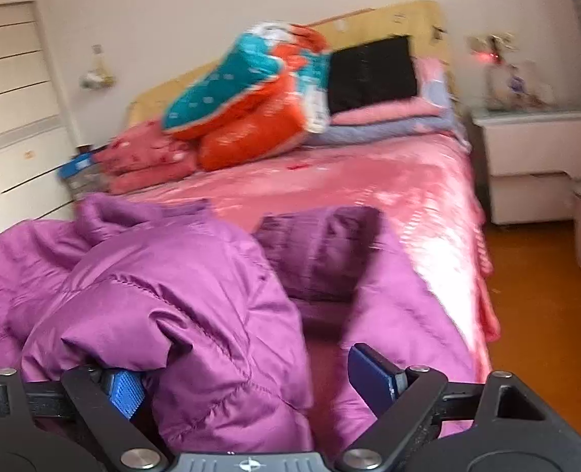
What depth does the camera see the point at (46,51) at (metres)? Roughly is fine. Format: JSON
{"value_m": 2.2}

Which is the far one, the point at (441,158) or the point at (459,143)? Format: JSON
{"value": "point at (459,143)"}

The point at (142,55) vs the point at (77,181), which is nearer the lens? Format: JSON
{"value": "point at (142,55)"}

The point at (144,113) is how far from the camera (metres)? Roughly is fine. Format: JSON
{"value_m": 2.1}

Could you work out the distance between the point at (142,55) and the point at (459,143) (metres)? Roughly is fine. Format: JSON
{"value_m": 1.9}

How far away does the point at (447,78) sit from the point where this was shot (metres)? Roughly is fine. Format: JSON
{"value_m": 1.2}

